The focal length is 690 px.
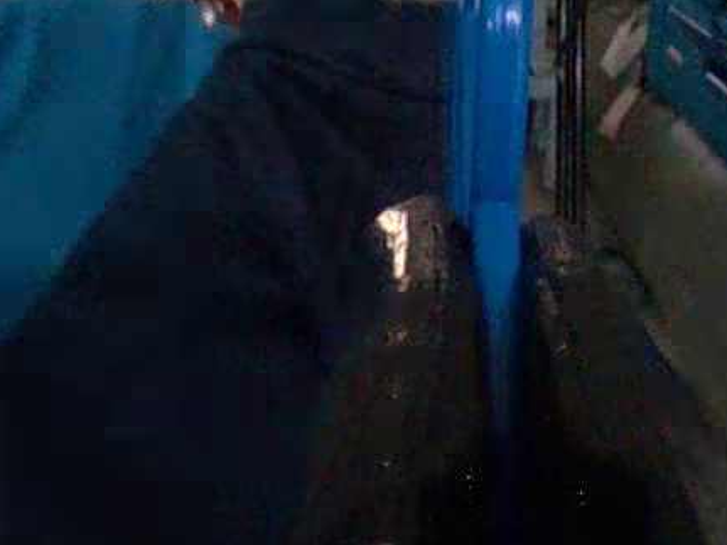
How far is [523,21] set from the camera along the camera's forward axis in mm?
80

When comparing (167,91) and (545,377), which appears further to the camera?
(167,91)

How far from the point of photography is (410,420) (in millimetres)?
60

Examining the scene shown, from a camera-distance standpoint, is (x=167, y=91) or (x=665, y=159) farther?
(x=665, y=159)

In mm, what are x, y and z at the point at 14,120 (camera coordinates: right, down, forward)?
(-182, -80, 372)

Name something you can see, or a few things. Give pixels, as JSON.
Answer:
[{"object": "dark navy garment", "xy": [210, 339]}, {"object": "blue hanger", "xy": [493, 86]}]

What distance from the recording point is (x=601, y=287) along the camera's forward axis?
0.075 m

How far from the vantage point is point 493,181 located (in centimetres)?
8.1

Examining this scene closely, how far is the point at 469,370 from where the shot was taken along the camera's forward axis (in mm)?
65

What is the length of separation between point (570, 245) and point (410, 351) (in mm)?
29

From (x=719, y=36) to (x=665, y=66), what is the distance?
168mm

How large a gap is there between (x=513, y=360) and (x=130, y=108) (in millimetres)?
376

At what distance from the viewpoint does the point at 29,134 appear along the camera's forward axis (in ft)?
1.240

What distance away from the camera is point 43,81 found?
1.235 feet

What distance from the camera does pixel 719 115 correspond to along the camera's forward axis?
0.780 meters

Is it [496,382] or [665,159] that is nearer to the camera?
[496,382]

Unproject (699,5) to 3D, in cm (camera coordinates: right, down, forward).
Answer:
(41.9, -33.3, 80.0)

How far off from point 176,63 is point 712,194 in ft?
2.194
